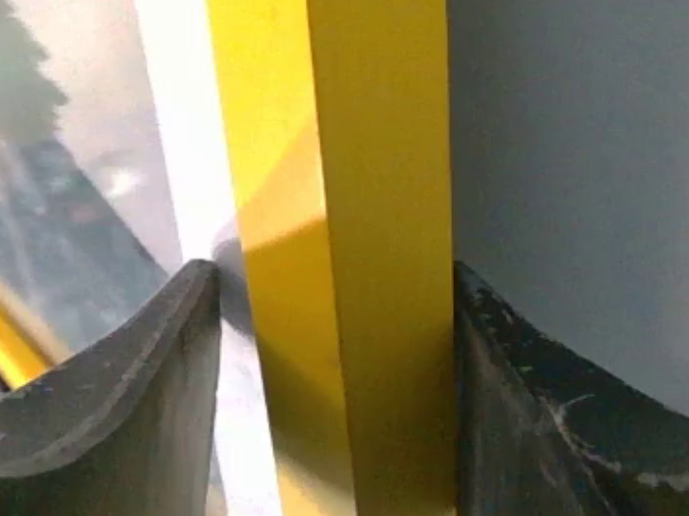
In the real scene, the surface at (32, 103) and the surface at (633, 263) are separated by 7 in, point to point.
The distance between the lens and the surface at (32, 103) is 9 in.
Of the surface at (487, 69) and the surface at (40, 389), nearest the camera position is the surface at (40, 389).
The surface at (613, 165) is at a depth of 5 in.
